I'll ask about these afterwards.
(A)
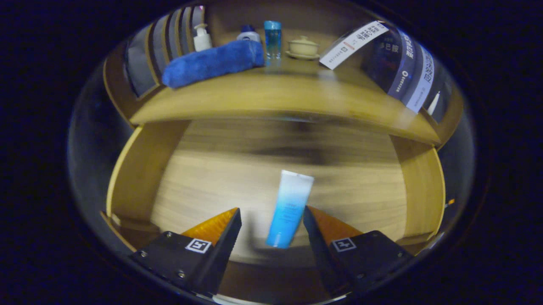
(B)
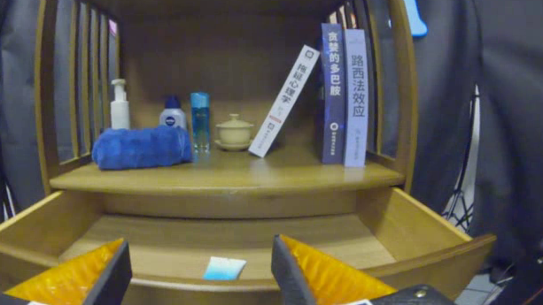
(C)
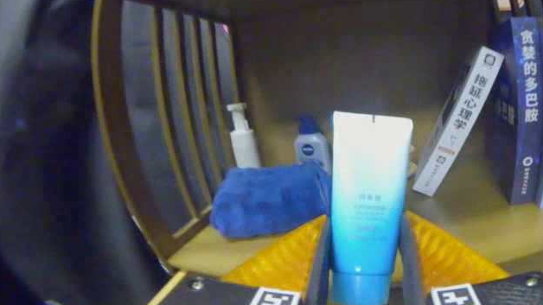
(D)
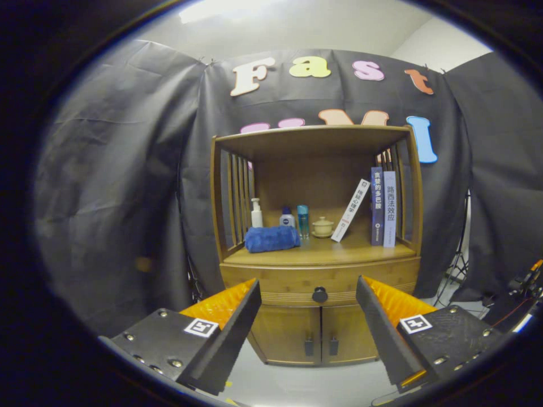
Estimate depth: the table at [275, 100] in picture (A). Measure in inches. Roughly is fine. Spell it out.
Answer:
Five inches
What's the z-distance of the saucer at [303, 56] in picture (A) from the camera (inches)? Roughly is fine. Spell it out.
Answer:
Nine inches
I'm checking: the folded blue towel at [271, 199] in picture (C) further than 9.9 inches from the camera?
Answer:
Yes
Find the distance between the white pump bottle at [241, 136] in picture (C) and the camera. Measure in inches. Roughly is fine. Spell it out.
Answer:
Twenty inches
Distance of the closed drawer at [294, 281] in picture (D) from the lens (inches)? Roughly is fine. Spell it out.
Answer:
Seventeen inches
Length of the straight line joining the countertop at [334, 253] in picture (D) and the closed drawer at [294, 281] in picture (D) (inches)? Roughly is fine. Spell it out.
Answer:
Six inches
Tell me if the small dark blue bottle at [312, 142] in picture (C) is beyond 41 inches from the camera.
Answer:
No
